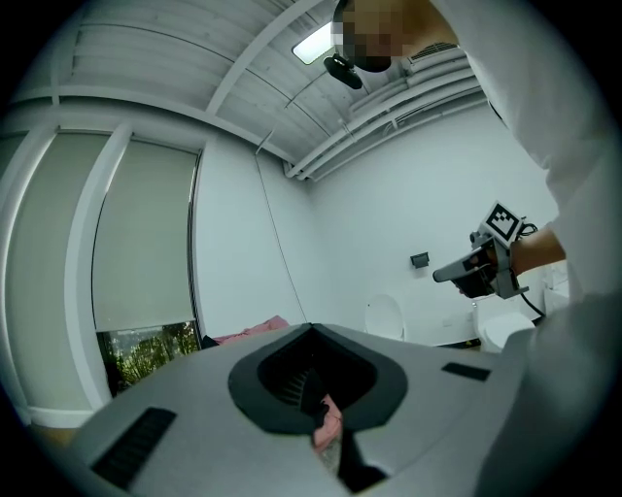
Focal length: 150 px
Query: Estimate how far from the lens the spot at (272, 203) is. In centimeters, please. Digits only.
Result: 155
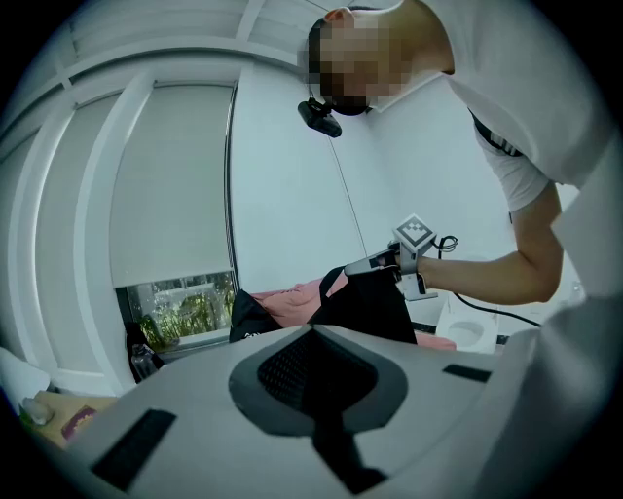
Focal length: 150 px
Query: Estimate how far from the lens the spot at (368, 166) is. In centimeters, please. Digits only.
Result: 120
